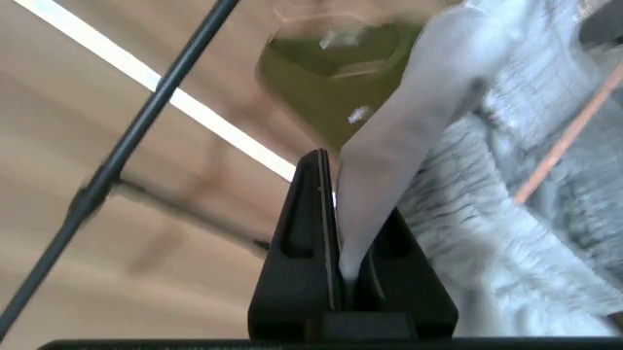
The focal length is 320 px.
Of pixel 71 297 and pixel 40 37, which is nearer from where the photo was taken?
pixel 40 37

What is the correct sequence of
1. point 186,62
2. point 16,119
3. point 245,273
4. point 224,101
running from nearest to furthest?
point 186,62 → point 16,119 → point 224,101 → point 245,273

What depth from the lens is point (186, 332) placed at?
88.2 centimetres

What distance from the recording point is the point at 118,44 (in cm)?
53.3

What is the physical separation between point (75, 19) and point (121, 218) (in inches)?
15.01

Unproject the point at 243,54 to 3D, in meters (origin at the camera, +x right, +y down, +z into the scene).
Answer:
(-0.131, -0.251, 0.656)

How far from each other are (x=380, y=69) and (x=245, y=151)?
0.366m

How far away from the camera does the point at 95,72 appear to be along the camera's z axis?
53.5 centimetres

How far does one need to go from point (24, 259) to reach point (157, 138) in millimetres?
324

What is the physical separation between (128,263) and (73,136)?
1.038 ft

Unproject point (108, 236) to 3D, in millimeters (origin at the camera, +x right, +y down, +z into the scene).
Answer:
(-423, 132, 669)

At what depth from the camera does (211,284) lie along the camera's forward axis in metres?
0.864

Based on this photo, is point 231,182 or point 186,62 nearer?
point 186,62

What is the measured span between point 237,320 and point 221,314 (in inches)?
2.81

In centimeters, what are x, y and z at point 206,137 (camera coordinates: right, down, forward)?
(-21.8, -8.2, 68.7)

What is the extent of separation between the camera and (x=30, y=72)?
0.498m

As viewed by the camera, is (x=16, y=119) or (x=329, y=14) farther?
(x=329, y=14)

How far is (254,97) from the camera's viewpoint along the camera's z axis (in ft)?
2.318

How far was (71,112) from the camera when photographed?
53.9 cm

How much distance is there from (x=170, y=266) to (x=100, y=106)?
41.2cm

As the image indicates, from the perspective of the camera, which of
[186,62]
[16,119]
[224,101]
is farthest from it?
[224,101]

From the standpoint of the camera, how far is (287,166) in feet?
2.723

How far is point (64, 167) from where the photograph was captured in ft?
1.820
